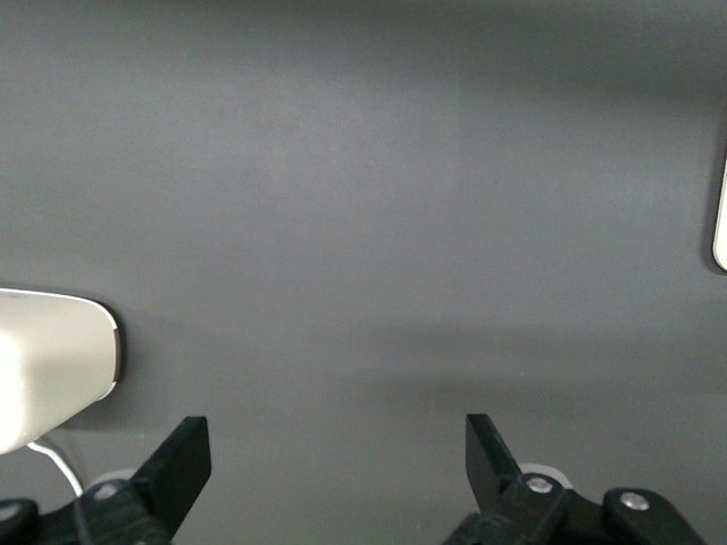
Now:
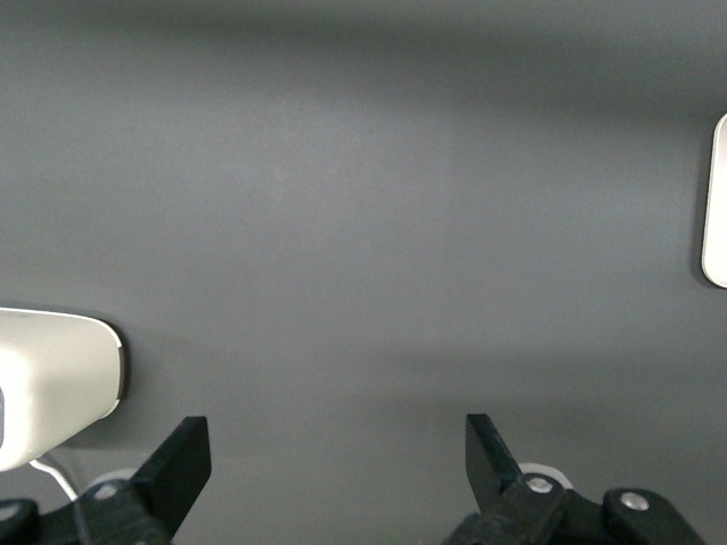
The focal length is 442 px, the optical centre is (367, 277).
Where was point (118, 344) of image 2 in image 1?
[114, 326]
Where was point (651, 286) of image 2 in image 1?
[660, 272]
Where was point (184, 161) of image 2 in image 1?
[179, 137]
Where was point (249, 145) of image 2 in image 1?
[247, 121]
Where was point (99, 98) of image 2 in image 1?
[89, 68]
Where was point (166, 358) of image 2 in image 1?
[163, 340]
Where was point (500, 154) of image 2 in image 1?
[508, 133]
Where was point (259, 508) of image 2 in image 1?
[258, 490]
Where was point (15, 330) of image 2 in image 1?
[6, 312]
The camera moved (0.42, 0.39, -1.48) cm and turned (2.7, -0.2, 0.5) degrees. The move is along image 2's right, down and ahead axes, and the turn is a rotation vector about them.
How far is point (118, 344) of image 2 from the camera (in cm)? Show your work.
In image 1: (114, 326)
Lens distortion: small
Without the rotation = (114, 326) rotated by (-2.7, 0.2, -0.5) degrees = (115, 349)
Parallax in y = 349 - 344 = 5 px, too small to triangulate
Depth ≈ 55.8 cm
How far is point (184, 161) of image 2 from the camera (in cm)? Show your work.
In image 1: (179, 137)
Lens distortion: small
Without the rotation = (179, 137) rotated by (-2.7, 0.2, -0.5) degrees = (182, 161)
Parallax in x = 182 - 184 = -2 px, too small to triangulate
Depth ≈ 54.6 cm
